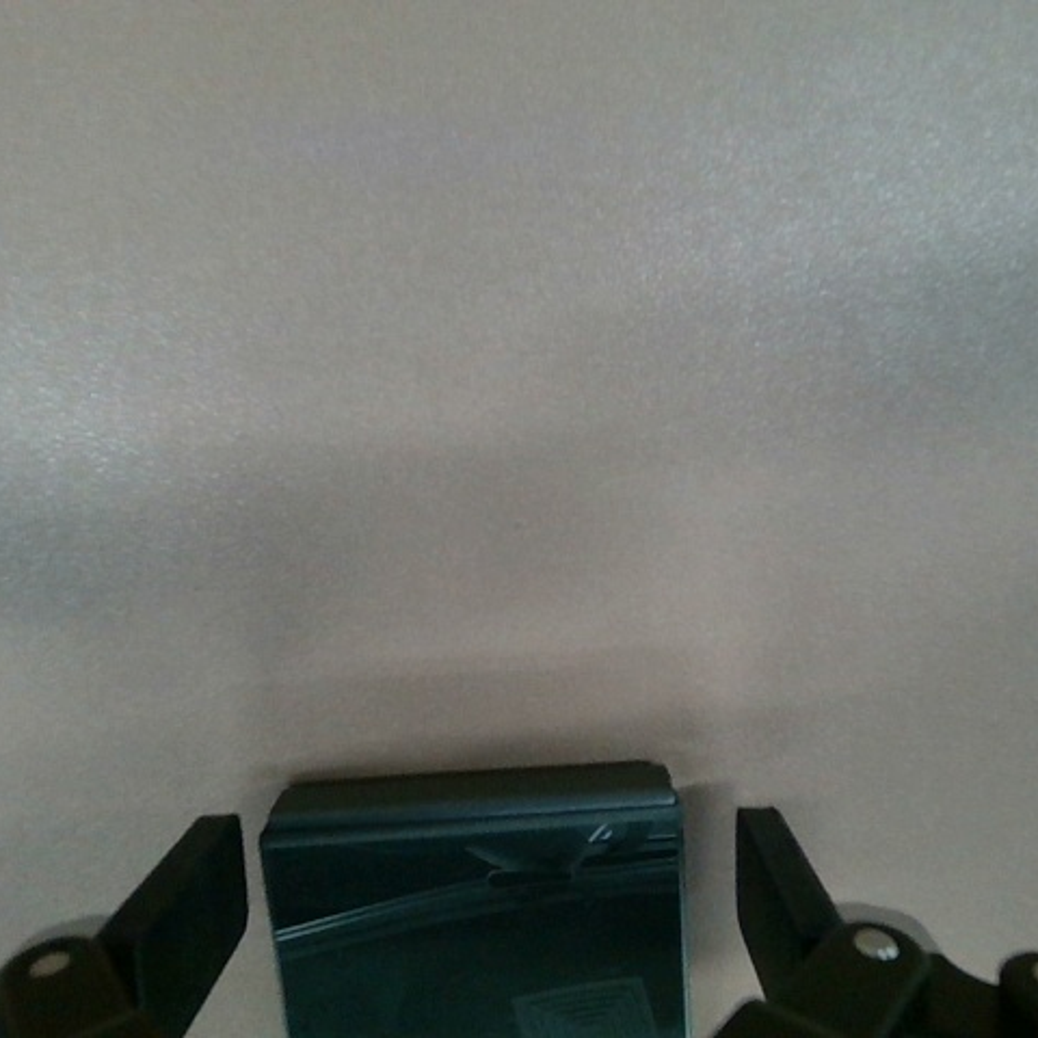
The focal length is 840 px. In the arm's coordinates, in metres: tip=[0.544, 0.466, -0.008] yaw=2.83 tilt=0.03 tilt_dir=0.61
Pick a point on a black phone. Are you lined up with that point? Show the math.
Black phone: pixel (472, 900)
Where the gripper would land: (490, 827)
Error right in the image: about -0.001 m
Error up in the image: about 0.000 m
Image right, in the arm's axes = (cos(yaw), sin(yaw)) = (cos(2.83), sin(2.83)) = (-0.952, 0.307)
Image up, in the arm's axes = (-sin(yaw), cos(yaw)) = (-0.307, -0.952)
Move = error right * image right + error up * image up = -0.001 * (-0.952, 0.307) + 0.000 * (-0.307, -0.952) = (0.001, 0.000) m
Goal = tip + move = (0.544, 0.466) + (0.001, 0.000) = (0.545, 0.466) m
Distance to move = sqrt(0.001^2 + 0.000^2) = 0.001 m
Lined up (within 0.02 m)? 0.001 < 0.02, so yes
